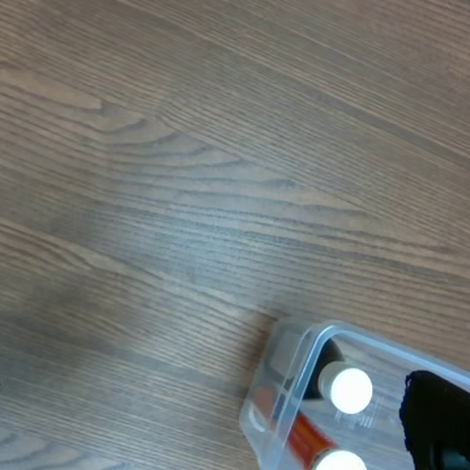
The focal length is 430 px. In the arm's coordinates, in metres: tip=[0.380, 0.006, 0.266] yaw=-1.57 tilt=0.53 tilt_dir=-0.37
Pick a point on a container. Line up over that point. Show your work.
Container: at (303, 347)
Going straight down, the gripper lands at: (130, 286)
Offset right in the picture ≈ 0.128 m
Offset up in the picture ≈ -0.042 m
Picture right, in the arm's axes = (cos(yaw), sin(yaw)) = (cos(-1.57), sin(-1.57)) = (0.001, -1.000)
Picture up, in the arm's axes = (-sin(yaw), cos(yaw)) = (1.000, 0.001)
Move = offset right * picture right + offset up * picture up = 0.128 * (0.001, -1.000) + (-0.042) * (1.000, 0.001) = (-0.042, -0.128) m
Target = tip + move = (0.380, 0.006) + (-0.042, -0.128) = (0.338, -0.122) m
Distance to move = sqrt((-0.042)^2 + (-0.128)^2) = 0.135 m
Lined up already (within 0.02 m)? 0.135 >= 0.02, so no
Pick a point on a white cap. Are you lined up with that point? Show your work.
White cap: at (346, 387)
Going straight down, the gripper lands at: (130, 286)
Offset right in the picture ≈ 0.134 m
Offset up in the picture ≈ -0.056 m
Picture right, in the arm's axes = (cos(yaw), sin(yaw)) = (cos(-1.57), sin(-1.57)) = (0.001, -1.000)
Picture up, in the arm's axes = (-sin(yaw), cos(yaw)) = (1.000, 0.001)
Move = offset right * picture right + offset up * picture up = 0.134 * (0.001, -1.000) + (-0.056) * (1.000, 0.001) = (-0.056, -0.134) m
Target = tip + move = (0.380, 0.006) + (-0.056, -0.134) = (0.324, -0.128) m
Distance to move = sqrt((-0.056)^2 + (-0.134)^2) = 0.145 m
Lined up (within 0.02 m)? 0.145 >= 0.02, so no
